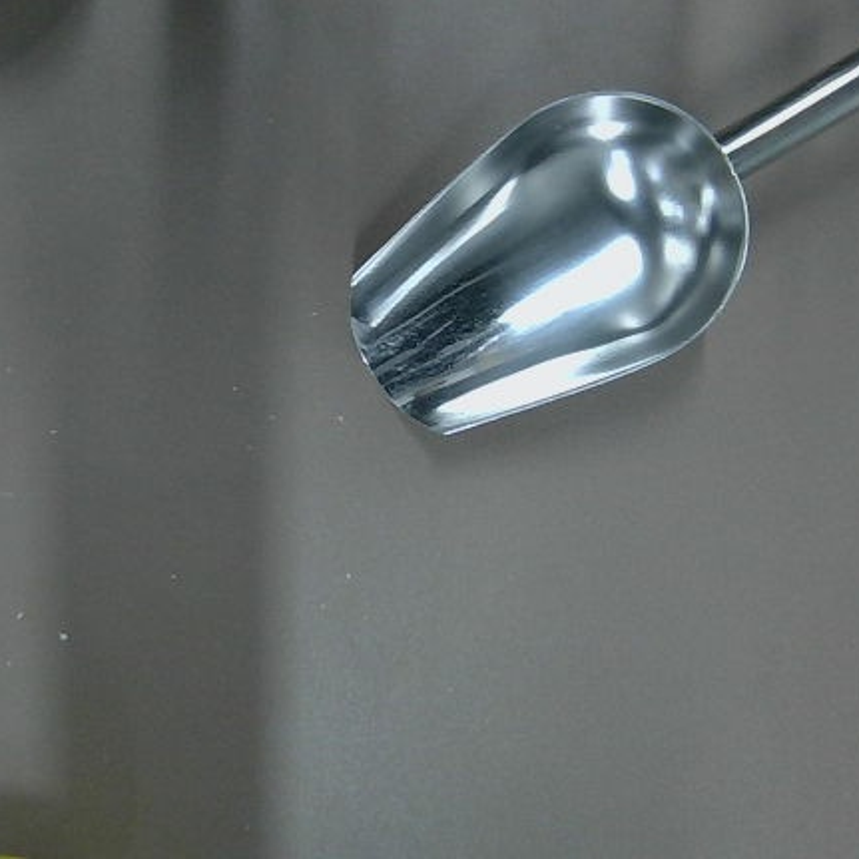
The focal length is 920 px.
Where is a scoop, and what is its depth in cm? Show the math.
Location: (559, 262)
Endpoints: (601, 94), (743, 271)
Size in pixels = sqrt((743 - 601)^2 + (271 - 94)^2) = 227 px
True size ≈ 7.8 cm
Depth = focal length * true size / size in pixels = 920 * 7.8 / 227 = 31.6 cm
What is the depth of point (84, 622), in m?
0.37
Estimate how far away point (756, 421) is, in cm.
35.8
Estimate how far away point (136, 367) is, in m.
0.36
